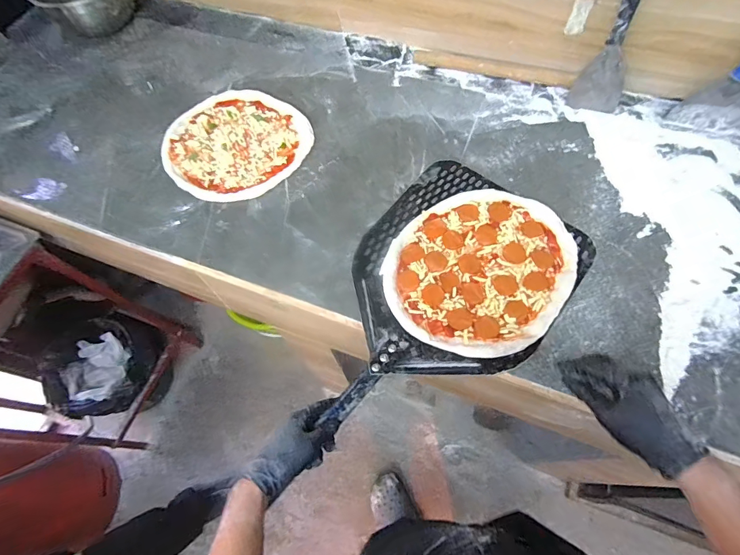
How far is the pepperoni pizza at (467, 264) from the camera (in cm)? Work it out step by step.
Edges: (379, 271), (577, 271)
Real size ≈ 34.6 cm
Size in the image = 577 - 379 = 198 px
Focal length ≈ 400 px
Distance = focal length * real size / size in the image = 400 * 34.6 / 198 = 69.9 cm
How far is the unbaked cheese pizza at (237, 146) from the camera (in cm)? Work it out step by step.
Edges: (161, 145), (314, 145)
Real size ≈ 33.0 cm
Size in the image = 314 - 161 = 153 px
Distance = focal length * real size / size in the image = 400 * 33.0 / 153 = 86.3 cm
